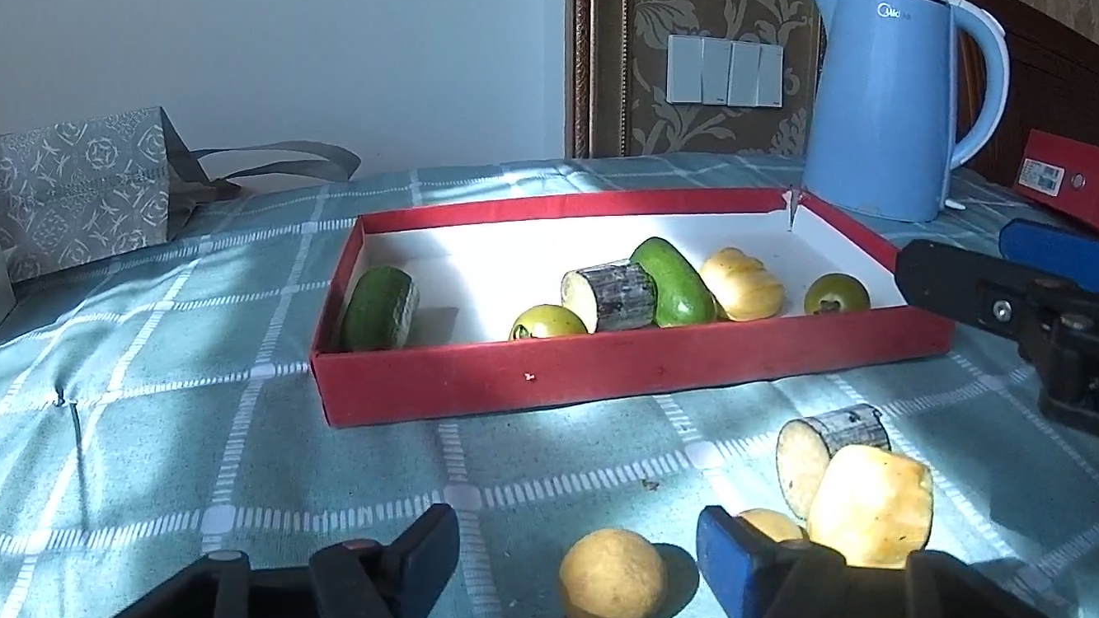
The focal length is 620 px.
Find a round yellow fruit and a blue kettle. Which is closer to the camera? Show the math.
Round yellow fruit: pixel (614, 573), depth: about 15.2 cm
Blue kettle: pixel (885, 153), depth: about 49.7 cm
Comparison: 15.2 < 49.7
Closer to the camera: round yellow fruit
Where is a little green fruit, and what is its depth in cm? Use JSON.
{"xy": [838, 291], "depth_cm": 28.7}
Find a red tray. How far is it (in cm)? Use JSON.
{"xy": [481, 261], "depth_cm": 37.1}
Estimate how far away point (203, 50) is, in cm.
56.4
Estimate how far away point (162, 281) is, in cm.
36.8
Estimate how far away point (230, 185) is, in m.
0.52
